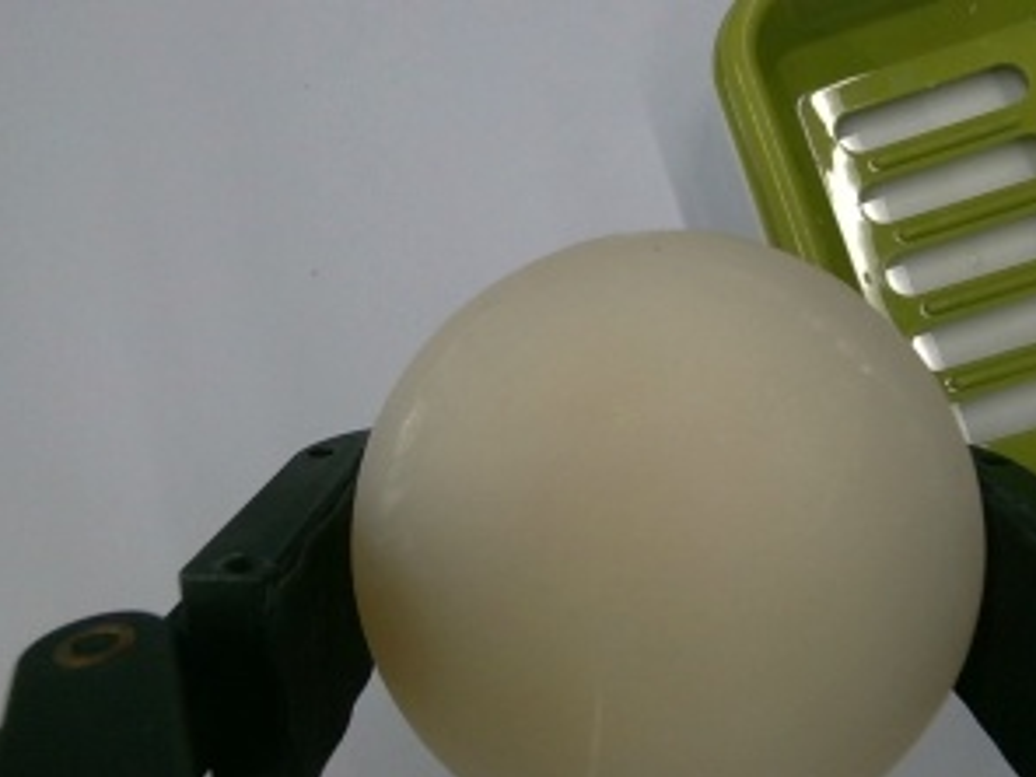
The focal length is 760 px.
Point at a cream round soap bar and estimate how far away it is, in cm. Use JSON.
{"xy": [670, 519], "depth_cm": 6.9}
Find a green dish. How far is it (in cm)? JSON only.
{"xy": [1027, 159], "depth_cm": 16.7}
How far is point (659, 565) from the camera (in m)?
0.07
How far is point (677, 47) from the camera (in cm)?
18.9
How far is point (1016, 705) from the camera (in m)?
0.08
